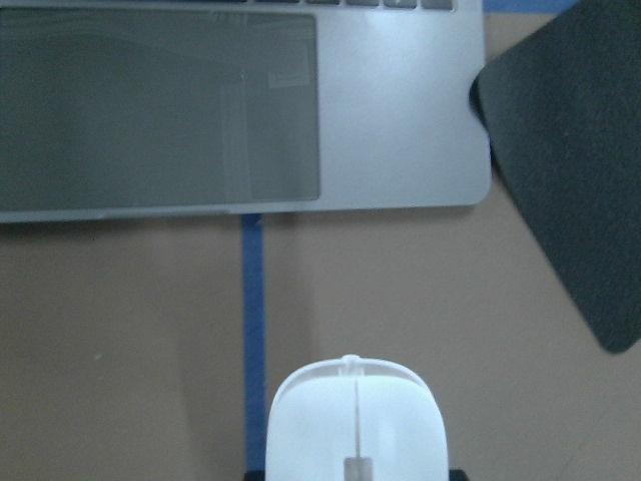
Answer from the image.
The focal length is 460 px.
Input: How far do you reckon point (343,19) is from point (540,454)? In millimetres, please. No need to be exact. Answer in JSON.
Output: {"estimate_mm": 222}
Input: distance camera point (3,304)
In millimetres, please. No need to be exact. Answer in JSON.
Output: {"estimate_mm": 194}
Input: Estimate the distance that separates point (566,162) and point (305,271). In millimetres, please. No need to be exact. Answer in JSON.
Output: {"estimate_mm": 139}
